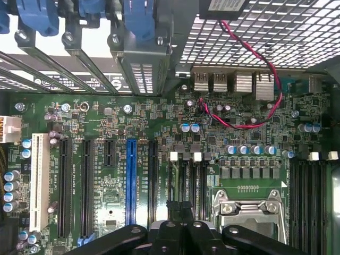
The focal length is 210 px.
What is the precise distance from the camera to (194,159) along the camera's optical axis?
0.619 feet

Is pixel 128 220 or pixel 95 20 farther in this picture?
pixel 128 220

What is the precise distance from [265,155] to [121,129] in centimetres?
14.7

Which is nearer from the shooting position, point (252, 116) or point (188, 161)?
point (188, 161)

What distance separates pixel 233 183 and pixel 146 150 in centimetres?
9.3

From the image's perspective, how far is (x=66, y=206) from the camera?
0.644 feet

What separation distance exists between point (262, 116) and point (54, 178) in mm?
214

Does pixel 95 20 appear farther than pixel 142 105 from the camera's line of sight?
No

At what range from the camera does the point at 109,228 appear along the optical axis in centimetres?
20.0

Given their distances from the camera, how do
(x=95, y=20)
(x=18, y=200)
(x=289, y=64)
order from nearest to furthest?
(x=95, y=20) → (x=289, y=64) → (x=18, y=200)

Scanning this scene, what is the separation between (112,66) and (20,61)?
0.051 metres

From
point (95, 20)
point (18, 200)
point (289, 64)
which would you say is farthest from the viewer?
point (18, 200)

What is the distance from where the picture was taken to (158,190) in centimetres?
20.5

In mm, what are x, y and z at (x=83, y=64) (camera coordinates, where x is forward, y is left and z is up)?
(119, 50, 38)

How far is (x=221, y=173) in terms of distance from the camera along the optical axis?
0.208 meters

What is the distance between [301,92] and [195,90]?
0.351ft

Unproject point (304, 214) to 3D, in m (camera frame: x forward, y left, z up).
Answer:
(0.213, -0.139, -0.087)

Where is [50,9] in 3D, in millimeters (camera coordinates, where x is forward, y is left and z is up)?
(84, 48, 49)

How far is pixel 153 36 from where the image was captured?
0.313 feet

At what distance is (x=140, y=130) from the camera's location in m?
0.205

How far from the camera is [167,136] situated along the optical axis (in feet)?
0.678

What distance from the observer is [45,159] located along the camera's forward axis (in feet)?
0.626

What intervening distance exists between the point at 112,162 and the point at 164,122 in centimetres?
6.3
